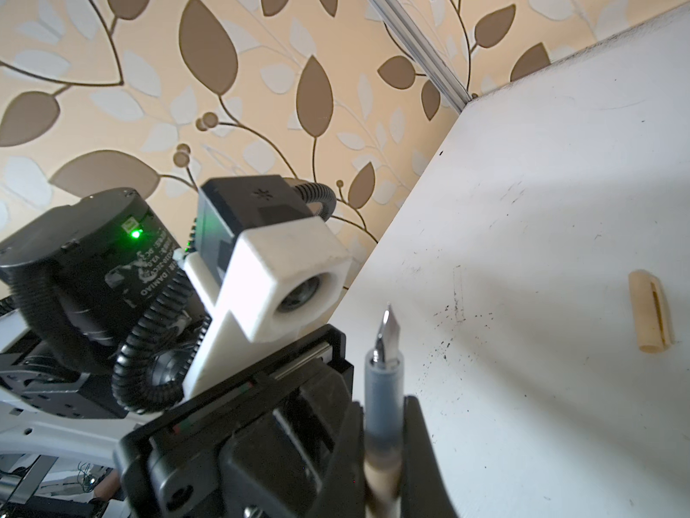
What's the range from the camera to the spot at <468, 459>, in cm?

The depth of the spot at <468, 459> is 24.7 cm.

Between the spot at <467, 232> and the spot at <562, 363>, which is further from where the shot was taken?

Of the pair the spot at <562, 363> and the spot at <467, 232>, the one farther out is the spot at <467, 232>.

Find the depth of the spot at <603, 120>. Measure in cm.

In camera coordinates, the spot at <603, 120> has a depth of 30.7 cm.

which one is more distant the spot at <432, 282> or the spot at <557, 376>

Of the spot at <432, 282> and the spot at <557, 376>, the one farther from the camera is the spot at <432, 282>.

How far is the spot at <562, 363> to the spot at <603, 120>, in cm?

The straight-line distance between the spot at <562, 363> and the spot at <603, 120> is 28.2 cm.

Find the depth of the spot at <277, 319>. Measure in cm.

Along the camera's viewing axis, the spot at <277, 319> is 9.1 cm out.

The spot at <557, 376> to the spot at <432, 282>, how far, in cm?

In the real scene, the spot at <557, 376> and the spot at <432, 282> are separated by 21.1 cm, point to point.

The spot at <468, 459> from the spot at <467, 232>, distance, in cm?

Straight-line distance, the spot at <468, 459> to the spot at <467, 232>: 27.1 cm.

